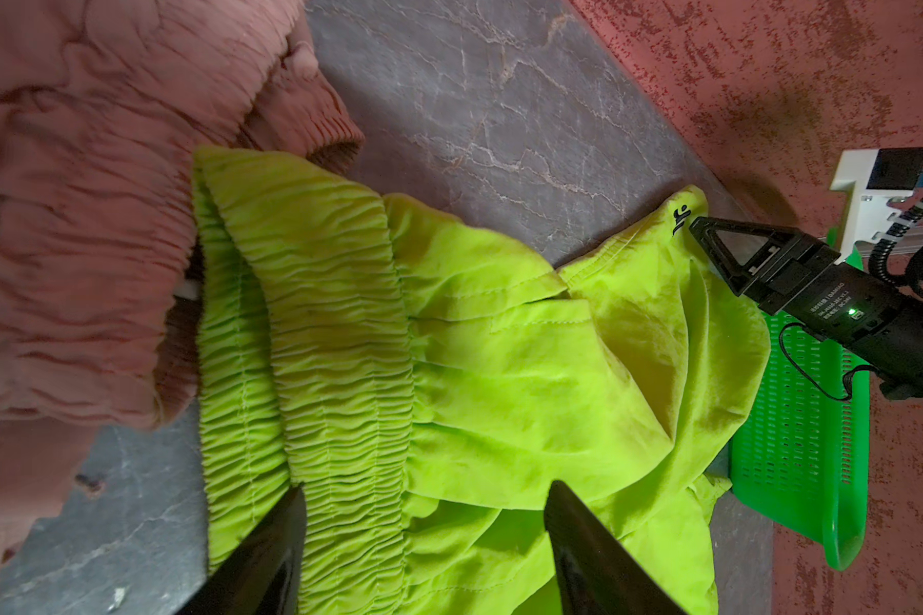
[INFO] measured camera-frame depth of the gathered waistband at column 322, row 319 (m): 0.111
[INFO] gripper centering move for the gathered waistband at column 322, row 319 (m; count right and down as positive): (-0.032, -0.034)
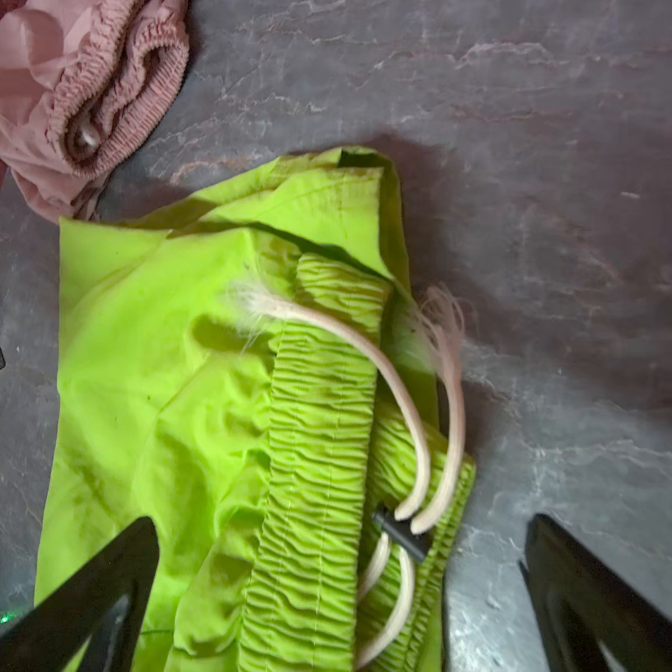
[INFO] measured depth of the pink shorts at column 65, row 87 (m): 0.296
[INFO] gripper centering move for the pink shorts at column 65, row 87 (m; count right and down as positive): (-0.207, -0.111)
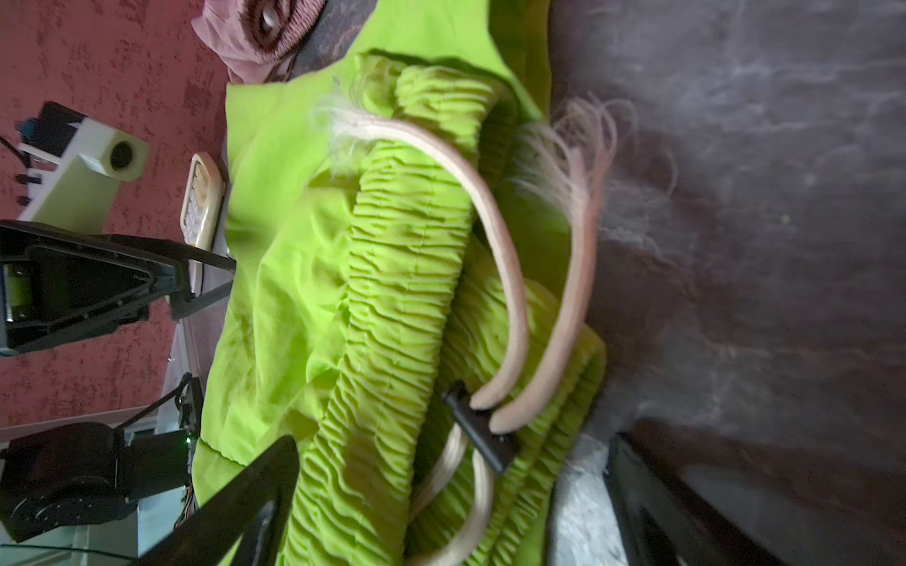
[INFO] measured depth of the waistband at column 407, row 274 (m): 0.095
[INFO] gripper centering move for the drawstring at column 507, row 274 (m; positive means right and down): (0.017, -0.049)
